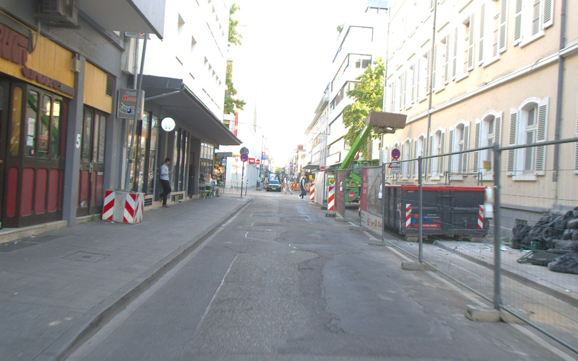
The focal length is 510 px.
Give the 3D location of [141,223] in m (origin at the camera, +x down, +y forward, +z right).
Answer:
(1.09, 13.63, -3.89)

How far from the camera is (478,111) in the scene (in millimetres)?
18948

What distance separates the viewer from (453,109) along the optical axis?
21720 millimetres

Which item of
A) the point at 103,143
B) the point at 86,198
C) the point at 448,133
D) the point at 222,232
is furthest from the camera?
the point at 448,133

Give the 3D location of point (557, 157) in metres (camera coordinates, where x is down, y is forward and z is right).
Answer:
(-0.57, 13.18, 6.94)

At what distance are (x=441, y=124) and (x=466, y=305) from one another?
1761 centimetres

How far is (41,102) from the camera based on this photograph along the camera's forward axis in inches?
426

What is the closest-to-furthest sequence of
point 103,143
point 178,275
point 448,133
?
point 178,275, point 103,143, point 448,133

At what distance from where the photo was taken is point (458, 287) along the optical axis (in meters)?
8.01

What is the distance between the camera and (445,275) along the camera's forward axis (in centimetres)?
905

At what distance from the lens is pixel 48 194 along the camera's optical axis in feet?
34.0

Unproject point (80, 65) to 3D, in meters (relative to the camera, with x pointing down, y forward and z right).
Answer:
(-2.35, 11.07, -4.48)

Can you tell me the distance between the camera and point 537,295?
8.09 meters

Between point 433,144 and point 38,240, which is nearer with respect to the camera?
point 38,240

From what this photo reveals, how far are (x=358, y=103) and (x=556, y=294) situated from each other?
45314mm

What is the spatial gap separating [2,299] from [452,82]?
1989 cm

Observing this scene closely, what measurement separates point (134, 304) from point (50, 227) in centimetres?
481

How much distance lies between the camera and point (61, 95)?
34.4 feet

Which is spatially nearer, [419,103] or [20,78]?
[20,78]

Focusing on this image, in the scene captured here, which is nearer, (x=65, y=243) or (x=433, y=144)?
(x=65, y=243)

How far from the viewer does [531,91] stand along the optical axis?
1493cm

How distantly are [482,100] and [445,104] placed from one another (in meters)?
3.87

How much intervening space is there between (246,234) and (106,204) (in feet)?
12.1
